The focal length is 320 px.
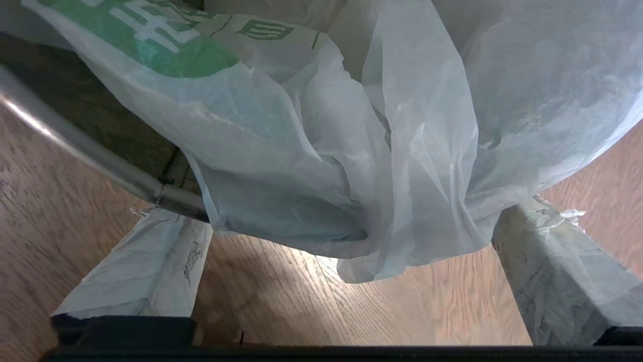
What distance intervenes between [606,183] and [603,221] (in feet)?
0.25

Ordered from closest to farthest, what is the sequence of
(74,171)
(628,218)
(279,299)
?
(74,171) < (279,299) < (628,218)

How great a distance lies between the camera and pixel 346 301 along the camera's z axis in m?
0.49

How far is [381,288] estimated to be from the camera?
0.50 m

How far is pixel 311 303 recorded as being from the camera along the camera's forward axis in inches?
18.72

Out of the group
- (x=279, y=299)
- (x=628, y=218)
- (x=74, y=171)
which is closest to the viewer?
(x=74, y=171)

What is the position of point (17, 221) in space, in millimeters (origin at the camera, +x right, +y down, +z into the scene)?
(-319, 41, 333)

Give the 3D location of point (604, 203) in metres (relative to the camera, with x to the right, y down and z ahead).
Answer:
(0.471, 0.036, 0.536)

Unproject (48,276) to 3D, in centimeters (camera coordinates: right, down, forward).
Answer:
(-31.0, 10.6, 36.1)

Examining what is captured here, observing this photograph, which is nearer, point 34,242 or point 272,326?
point 34,242

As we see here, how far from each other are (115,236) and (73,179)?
0.08 metres

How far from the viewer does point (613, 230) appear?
56.6 centimetres

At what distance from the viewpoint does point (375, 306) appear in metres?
0.51

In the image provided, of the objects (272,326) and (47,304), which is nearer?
(47,304)

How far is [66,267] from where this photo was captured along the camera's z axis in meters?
0.36

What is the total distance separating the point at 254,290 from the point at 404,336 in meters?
0.28

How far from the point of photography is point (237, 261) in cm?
41.7

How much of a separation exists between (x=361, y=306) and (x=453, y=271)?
0.518ft

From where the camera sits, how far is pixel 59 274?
0.36 metres

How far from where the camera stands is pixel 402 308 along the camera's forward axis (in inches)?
20.54

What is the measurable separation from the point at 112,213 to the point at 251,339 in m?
0.26

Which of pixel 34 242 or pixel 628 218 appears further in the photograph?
pixel 628 218

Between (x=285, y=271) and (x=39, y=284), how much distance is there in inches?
11.05
